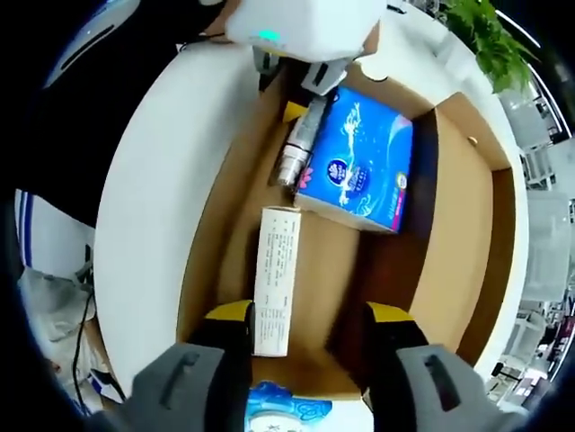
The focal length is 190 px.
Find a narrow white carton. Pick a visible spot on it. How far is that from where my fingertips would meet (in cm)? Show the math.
Where the fingertips would meet: pixel (316, 296), depth ≈ 12.8 cm
Narrow white carton: pixel (280, 220), depth ≈ 13.2 cm
Forward = object depth - fingertip depth = 13.2 - 12.8 = 0.4 cm
Right of the fingertips ≈ -2.5 cm
Down from the fingertips ≈ -5.4 cm
Distance = sqrt(forward^2 + right^2 + down^2) = sqrt(0.4^2 + (-2.5)^2 + (-5.4)^2) = 6.0 cm
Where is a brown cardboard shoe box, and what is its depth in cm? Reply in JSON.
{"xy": [442, 270], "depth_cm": 12.2}
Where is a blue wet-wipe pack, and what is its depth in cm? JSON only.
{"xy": [354, 179], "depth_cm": 14.9}
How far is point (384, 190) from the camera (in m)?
0.152
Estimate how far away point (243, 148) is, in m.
0.128
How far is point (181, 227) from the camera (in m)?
0.183
